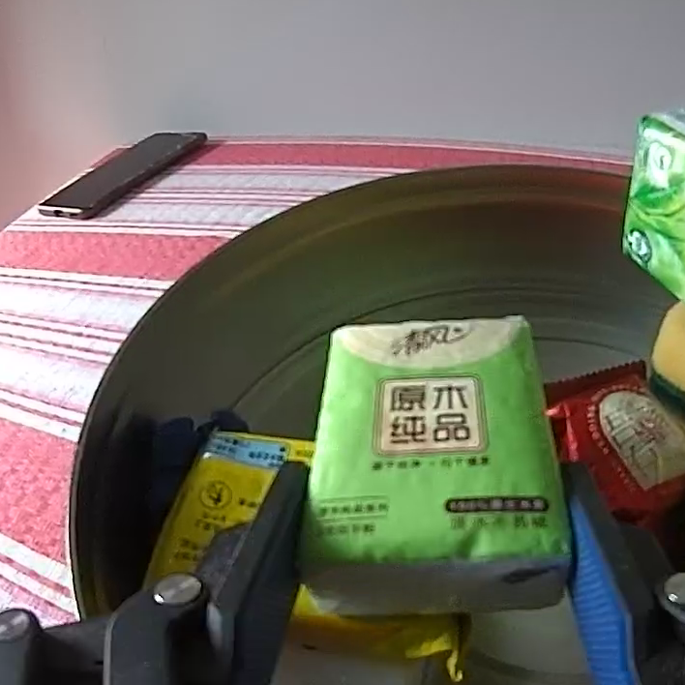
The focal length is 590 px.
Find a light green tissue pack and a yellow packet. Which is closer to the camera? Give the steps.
Light green tissue pack: pixel (434, 479), depth ~ 10.0 cm
Yellow packet: pixel (230, 475), depth ~ 12.4 cm
Depths: 10.0 < 12.4
Closer to the camera: light green tissue pack
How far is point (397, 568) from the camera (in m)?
0.092
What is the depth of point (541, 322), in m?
0.222
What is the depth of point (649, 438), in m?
0.151
